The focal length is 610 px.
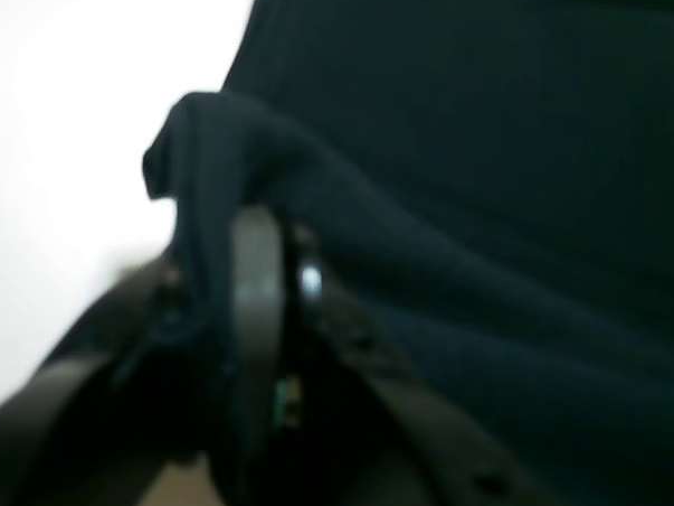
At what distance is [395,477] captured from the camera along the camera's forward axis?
2.83 inches

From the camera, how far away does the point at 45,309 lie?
20.2cm

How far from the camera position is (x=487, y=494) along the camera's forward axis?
2.54 inches

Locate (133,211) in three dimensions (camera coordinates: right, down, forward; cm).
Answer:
(-7.7, -1.6, 22.2)

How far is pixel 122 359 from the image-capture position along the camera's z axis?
0.261ft

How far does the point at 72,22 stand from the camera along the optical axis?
0.23m

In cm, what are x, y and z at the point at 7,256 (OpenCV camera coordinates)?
(-11.9, 0.1, 20.3)

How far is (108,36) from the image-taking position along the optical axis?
23.8 cm

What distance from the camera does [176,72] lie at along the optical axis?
0.795 feet

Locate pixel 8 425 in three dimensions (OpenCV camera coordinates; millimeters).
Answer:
(-37, 20, 62)

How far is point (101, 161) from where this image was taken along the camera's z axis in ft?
0.73

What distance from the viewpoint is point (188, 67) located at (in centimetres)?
24.5
